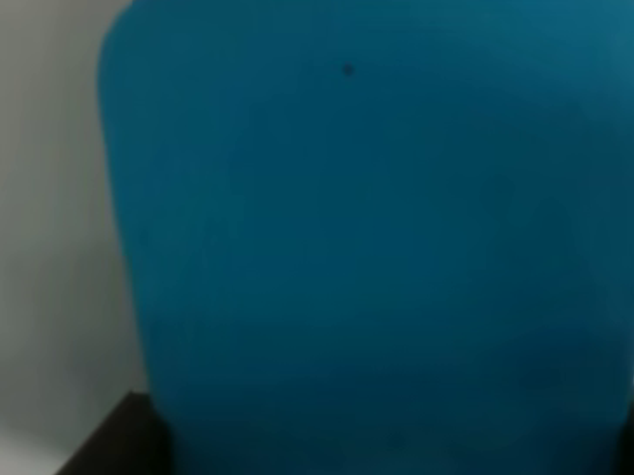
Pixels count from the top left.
Query: What distance is the surface at <103, 286> from the camera at, in cm? Reply in plain English.
Result: Close to 15.6 cm.
Query: 6 cm — is the surface at <375, 408> closer than that to the camera?
Result: nope
Query: The surface at <300, 133> is how far from the camera, in cm? Reply in plain English.
Result: It's 11.1 cm away.
Query: how far away is the surface at <575, 148> from the camera in this shot
[cm] Reply in plain English.
Result: Close to 11.0 cm.
